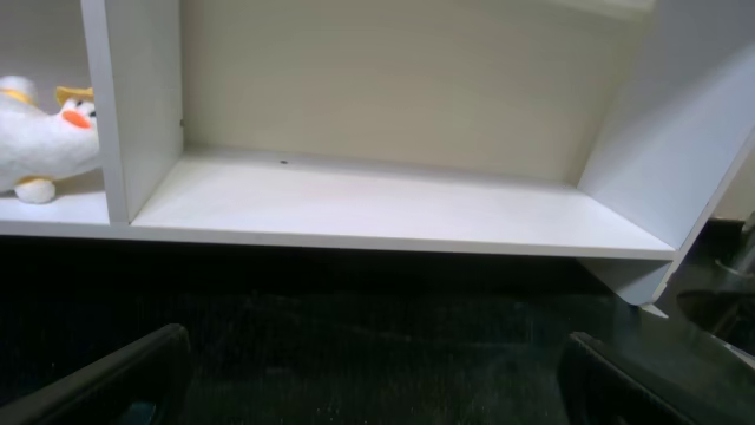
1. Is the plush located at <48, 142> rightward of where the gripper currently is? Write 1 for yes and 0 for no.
0
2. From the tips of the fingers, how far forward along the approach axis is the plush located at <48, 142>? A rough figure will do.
20 centimetres
